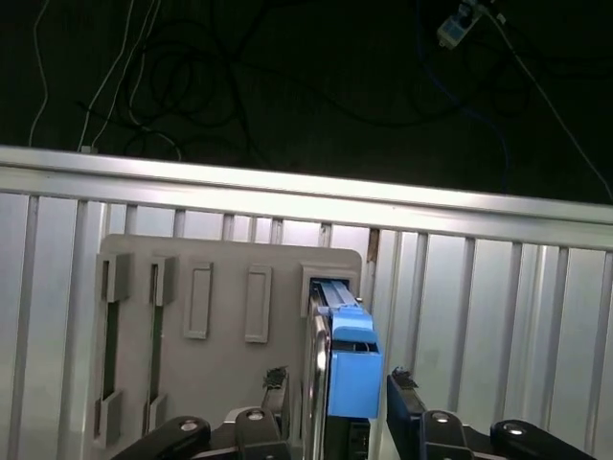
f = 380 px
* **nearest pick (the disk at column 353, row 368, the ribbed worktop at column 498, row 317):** The disk
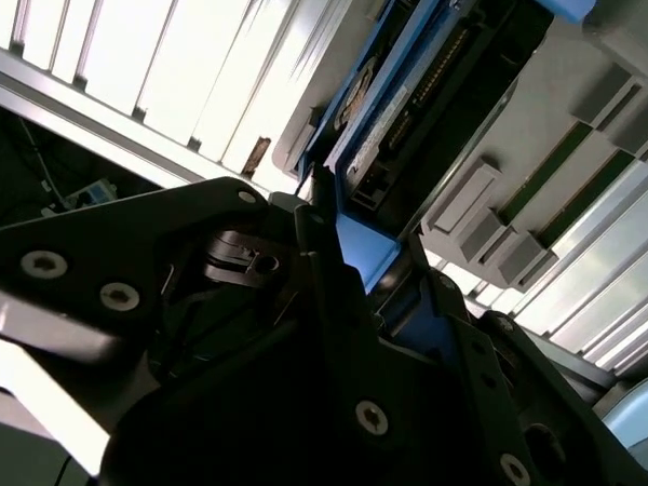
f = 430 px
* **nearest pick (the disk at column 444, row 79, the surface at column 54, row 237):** The surface at column 54, row 237
